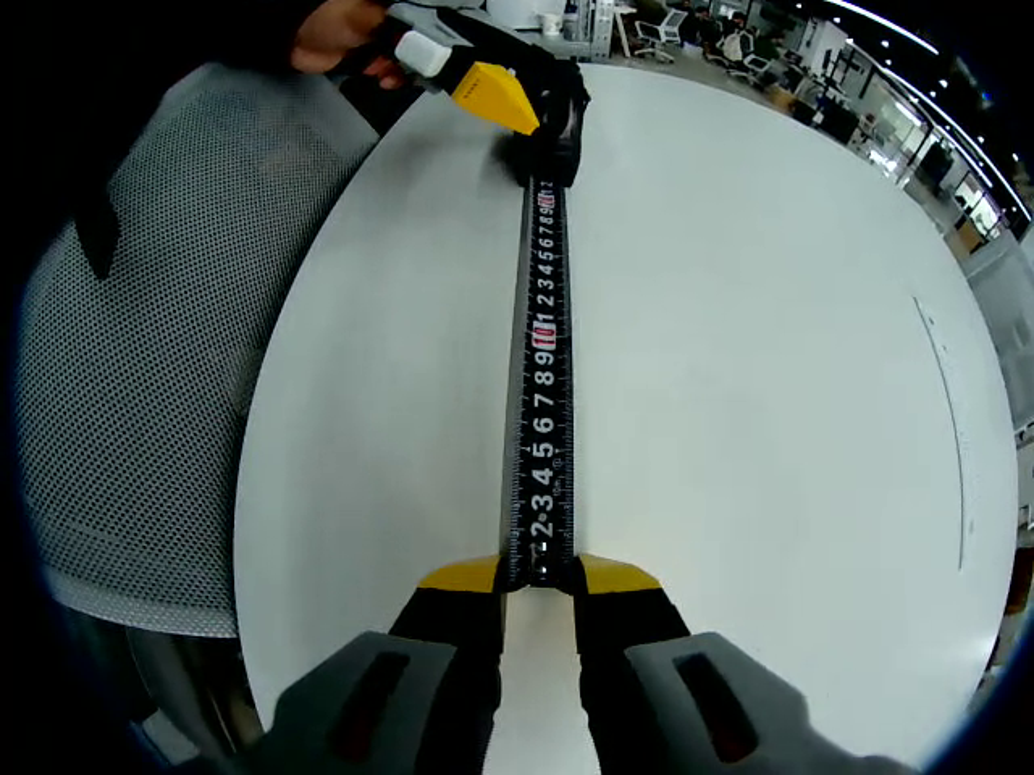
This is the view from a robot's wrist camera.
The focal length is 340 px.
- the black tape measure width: 2.3 cm
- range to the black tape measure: 10.7 cm
